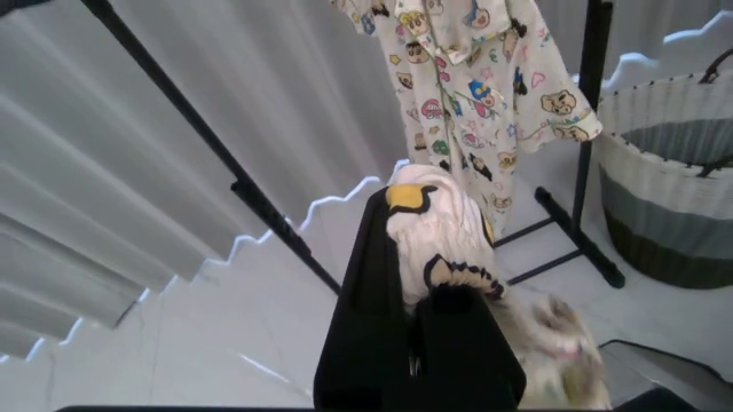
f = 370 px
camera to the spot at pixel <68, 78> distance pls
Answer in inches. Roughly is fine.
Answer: Roughly 40 inches from the viewpoint.
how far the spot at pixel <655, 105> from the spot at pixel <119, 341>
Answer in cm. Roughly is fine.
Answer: 207 centimeters or so.
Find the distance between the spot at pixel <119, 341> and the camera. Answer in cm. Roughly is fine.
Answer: Roughly 158 centimeters from the viewpoint.
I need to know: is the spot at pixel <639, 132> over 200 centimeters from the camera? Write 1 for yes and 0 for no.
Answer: 0
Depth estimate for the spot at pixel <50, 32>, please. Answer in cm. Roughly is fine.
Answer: That's 93 centimeters.
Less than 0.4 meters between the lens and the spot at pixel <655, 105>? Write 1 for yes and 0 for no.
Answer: 0
